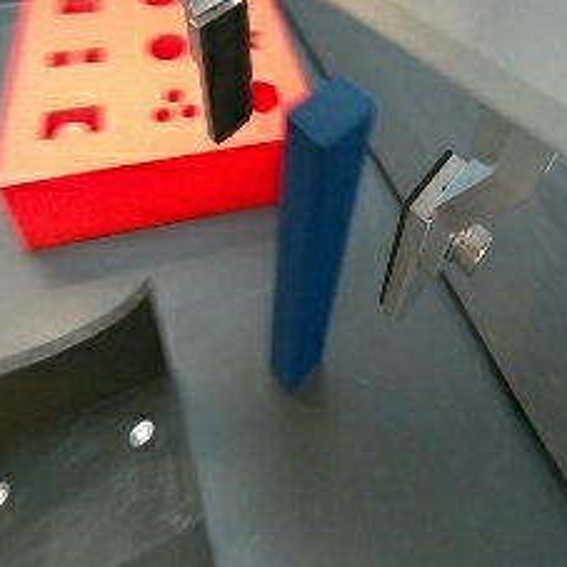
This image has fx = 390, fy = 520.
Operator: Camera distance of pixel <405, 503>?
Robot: 22.9 cm
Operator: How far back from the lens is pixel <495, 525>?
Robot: 22.6 cm
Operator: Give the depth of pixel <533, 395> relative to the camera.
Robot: 24.8 cm
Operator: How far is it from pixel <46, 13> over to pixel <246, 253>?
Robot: 25.5 cm
